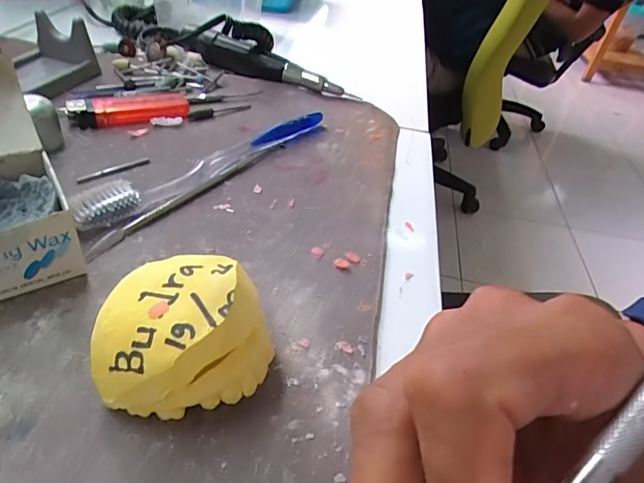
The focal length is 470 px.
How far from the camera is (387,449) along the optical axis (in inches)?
4.07

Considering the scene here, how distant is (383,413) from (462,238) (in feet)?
4.53

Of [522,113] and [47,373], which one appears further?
[522,113]

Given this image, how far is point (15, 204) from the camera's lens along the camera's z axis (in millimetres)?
204

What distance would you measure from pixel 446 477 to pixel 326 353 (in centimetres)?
9.8

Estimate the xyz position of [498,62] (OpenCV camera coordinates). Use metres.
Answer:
(0.463, -0.471, 1.272)

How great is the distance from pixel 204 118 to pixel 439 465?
0.28m

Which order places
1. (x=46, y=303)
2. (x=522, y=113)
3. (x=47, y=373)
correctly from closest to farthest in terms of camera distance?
1. (x=47, y=373)
2. (x=46, y=303)
3. (x=522, y=113)

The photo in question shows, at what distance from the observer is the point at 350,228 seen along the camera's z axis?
252mm

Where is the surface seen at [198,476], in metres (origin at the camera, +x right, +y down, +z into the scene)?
(-0.039, 0.074, 0.144)

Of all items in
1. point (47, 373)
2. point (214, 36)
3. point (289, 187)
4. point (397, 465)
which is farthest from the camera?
point (214, 36)

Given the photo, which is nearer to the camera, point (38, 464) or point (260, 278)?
point (38, 464)

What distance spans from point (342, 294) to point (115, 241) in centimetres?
11.1

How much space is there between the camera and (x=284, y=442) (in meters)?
0.16

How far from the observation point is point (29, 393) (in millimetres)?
154

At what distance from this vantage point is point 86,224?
216mm

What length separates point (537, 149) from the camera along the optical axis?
2202 mm

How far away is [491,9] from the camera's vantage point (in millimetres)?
1157

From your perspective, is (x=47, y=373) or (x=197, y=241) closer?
(x=47, y=373)

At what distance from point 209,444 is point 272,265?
0.295 feet

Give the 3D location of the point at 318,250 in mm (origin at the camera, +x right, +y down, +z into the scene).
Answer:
(-2, 5, 233)

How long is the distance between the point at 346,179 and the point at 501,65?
3.891 ft

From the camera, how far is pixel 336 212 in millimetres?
263
